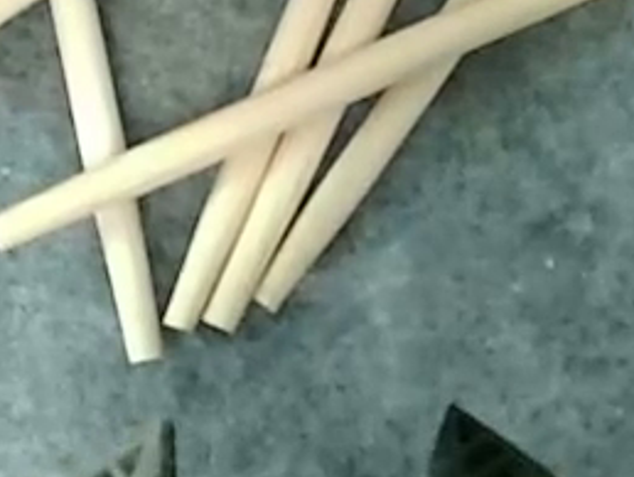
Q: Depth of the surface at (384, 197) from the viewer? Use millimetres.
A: 121 mm
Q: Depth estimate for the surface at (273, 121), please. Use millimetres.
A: 114 mm
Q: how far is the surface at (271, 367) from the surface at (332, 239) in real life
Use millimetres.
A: 16 mm
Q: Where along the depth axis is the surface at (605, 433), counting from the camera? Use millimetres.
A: 121 mm
